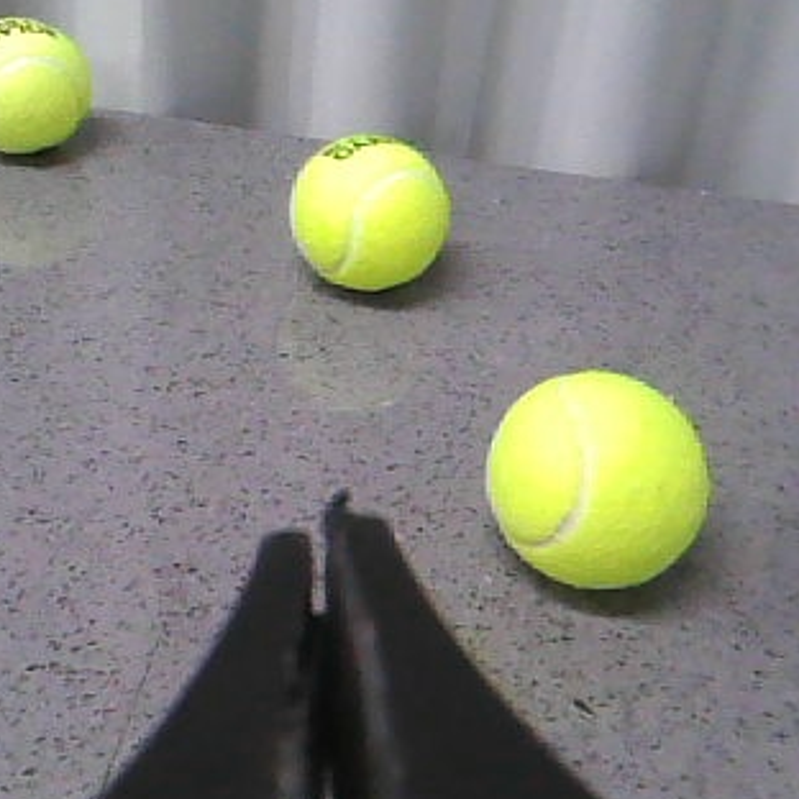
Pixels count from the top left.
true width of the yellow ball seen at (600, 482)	66 millimetres
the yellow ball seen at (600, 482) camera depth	368 millimetres
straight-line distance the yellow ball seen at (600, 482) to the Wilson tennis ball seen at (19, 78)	355 millimetres
